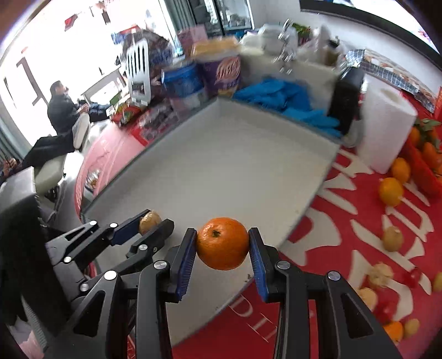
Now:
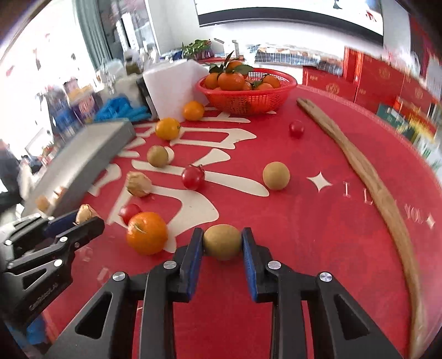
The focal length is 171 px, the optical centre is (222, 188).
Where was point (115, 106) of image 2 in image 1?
[287, 93]
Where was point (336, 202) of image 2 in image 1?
out of view
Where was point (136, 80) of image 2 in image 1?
[335, 77]
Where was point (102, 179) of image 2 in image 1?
[309, 237]
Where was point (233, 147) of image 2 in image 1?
[425, 239]
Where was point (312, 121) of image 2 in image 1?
out of view
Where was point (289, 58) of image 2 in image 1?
[391, 77]
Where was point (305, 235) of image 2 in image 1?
out of view
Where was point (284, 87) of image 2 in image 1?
out of view
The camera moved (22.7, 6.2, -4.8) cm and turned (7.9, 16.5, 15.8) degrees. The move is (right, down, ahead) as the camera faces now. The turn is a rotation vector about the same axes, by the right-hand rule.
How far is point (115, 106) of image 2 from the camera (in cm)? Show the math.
Match in image 1: (287, 93)
Lens distortion: too large to triangulate
Depth by eye ≈ 28.7 cm
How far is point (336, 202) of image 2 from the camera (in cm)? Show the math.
Match in image 1: out of view, so can't triangulate
Depth by eye ≈ 13.5 cm
